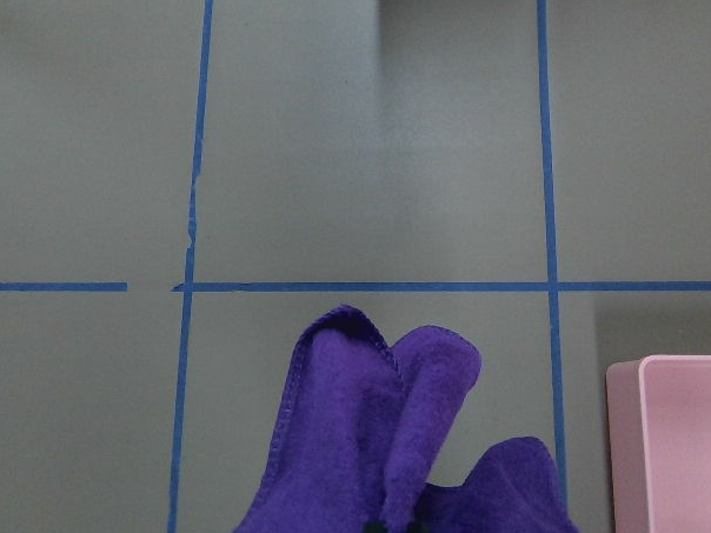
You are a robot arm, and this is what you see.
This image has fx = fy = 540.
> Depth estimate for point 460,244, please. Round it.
About 24 inches.
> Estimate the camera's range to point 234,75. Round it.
About 25 inches.
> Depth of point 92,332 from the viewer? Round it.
About 24 inches.
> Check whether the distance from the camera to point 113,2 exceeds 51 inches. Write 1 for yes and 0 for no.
0
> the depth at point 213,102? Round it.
About 25 inches.
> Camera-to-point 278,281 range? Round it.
About 24 inches.
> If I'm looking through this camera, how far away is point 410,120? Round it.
About 25 inches.
